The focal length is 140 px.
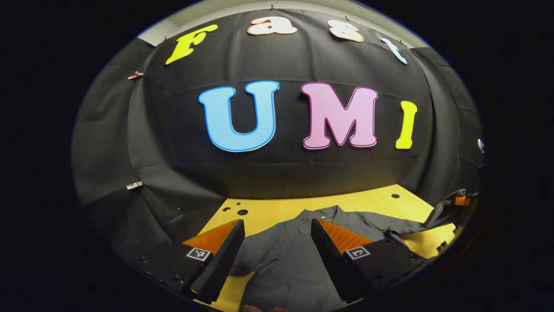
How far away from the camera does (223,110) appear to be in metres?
0.50

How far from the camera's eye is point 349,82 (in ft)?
1.42

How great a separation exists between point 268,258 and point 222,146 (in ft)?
1.67

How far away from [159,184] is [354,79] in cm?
111.0

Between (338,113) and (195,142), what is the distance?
2.053 ft

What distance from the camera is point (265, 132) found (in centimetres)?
53.3

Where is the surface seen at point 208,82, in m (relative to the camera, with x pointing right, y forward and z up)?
(-0.285, 0.452, 0.365)

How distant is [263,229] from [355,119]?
63.3cm

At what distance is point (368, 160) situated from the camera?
563mm

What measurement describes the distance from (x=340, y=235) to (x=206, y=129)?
599 mm

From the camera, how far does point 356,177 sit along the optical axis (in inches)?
24.08

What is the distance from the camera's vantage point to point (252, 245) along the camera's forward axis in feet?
1.30

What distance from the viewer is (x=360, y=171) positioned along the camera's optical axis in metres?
0.59

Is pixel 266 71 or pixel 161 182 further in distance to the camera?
pixel 161 182

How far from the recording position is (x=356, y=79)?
42.2 centimetres

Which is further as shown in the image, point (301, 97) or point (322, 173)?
point (322, 173)

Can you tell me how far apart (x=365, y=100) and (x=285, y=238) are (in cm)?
69.8

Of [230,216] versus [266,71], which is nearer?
[266,71]

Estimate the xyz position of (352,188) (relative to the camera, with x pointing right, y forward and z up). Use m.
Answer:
(0.411, 0.649, -0.180)

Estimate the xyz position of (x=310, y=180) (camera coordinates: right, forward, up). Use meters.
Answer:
(0.165, 0.633, -0.114)

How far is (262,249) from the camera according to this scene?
1.219 feet
